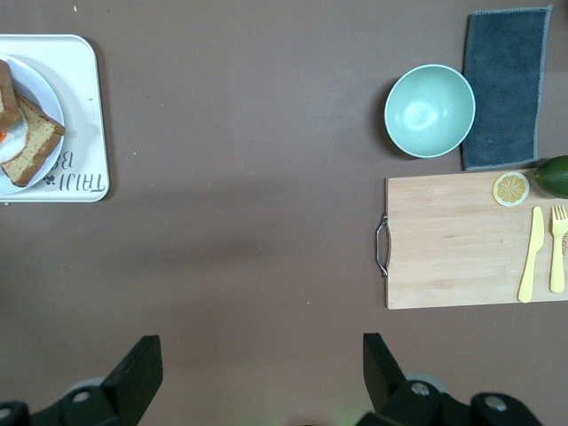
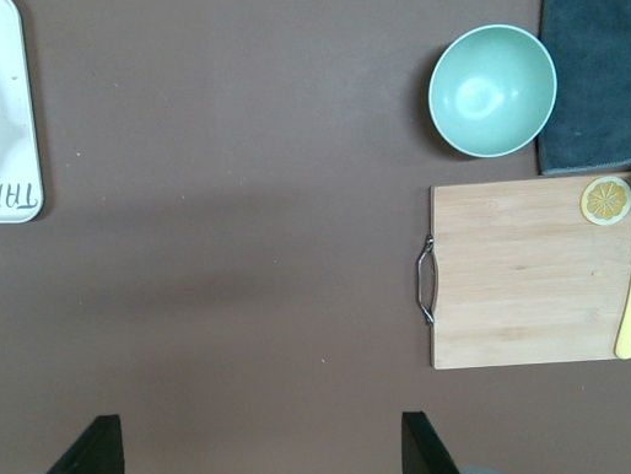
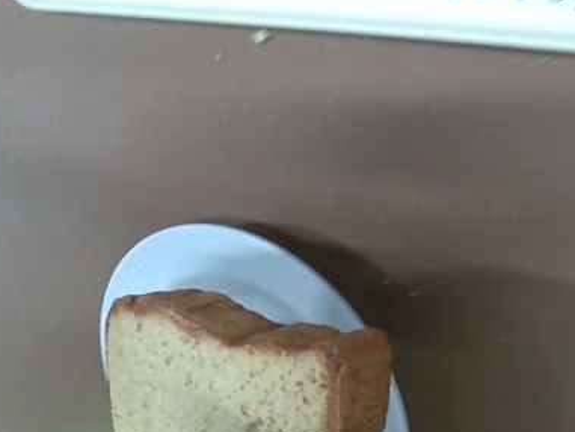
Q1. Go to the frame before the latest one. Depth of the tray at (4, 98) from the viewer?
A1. 54.2 centimeters

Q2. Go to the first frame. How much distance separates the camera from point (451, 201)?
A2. 57.0 centimeters

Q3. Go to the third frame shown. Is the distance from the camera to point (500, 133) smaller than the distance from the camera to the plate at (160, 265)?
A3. Yes

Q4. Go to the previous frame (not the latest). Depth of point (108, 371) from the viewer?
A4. 61.6 centimeters

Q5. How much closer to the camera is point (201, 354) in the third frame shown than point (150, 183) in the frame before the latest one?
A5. 39.0 centimeters

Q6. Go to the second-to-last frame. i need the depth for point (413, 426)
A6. 13.6 centimeters

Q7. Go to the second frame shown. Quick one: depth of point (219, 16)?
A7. 53.0 centimeters

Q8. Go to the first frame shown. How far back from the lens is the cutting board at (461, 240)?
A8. 58.3 centimeters

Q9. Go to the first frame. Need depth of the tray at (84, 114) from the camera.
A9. 56.5 centimeters

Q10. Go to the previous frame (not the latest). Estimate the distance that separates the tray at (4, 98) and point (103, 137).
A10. 12.3 centimeters

